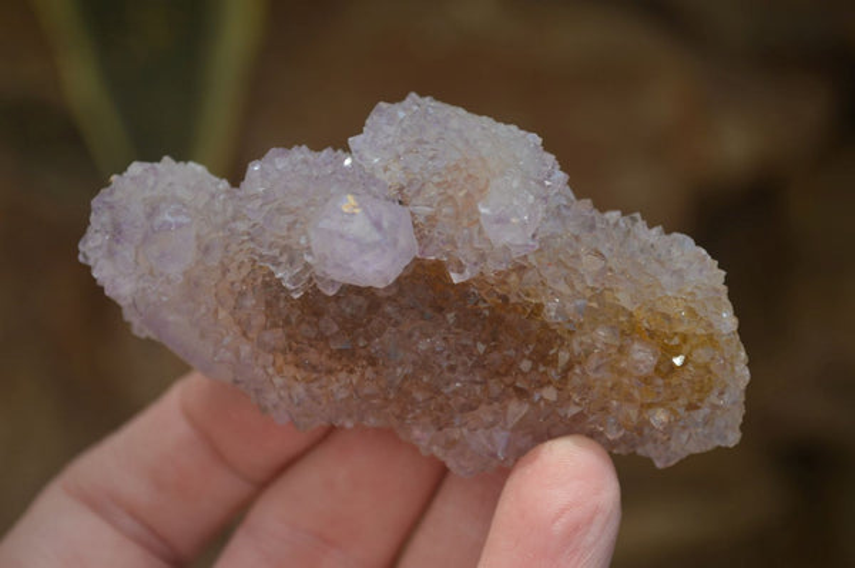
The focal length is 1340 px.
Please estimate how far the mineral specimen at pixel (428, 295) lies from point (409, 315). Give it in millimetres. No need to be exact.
They're about 4 mm apart.

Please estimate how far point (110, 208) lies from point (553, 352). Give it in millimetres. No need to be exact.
They're about 67 mm apart.

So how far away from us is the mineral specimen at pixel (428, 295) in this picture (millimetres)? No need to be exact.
Looks like 189 mm.

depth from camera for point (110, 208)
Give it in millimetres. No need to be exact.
I'd say 194 mm.

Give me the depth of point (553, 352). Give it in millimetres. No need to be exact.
About 189 mm from the camera.

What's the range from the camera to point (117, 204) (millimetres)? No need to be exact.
About 194 mm from the camera.

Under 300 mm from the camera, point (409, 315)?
yes

